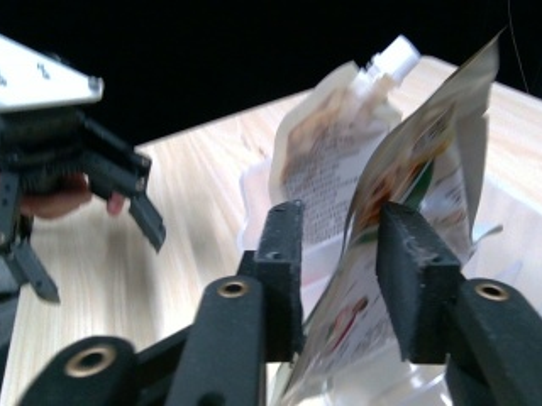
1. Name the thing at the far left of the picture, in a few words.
Another black gripper, with fingertips showing
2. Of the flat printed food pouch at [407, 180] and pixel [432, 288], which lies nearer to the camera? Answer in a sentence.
Pixel [432, 288] is closer to the camera.
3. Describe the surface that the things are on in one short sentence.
They are on a light wood-grain tabletop.
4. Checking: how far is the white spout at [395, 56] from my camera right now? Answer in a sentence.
It's about 197 mm away.
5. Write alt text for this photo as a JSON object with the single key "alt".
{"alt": "A black gripper holds a shiny printed packet above a clear plastic container, beside a pouch with a white cap."}
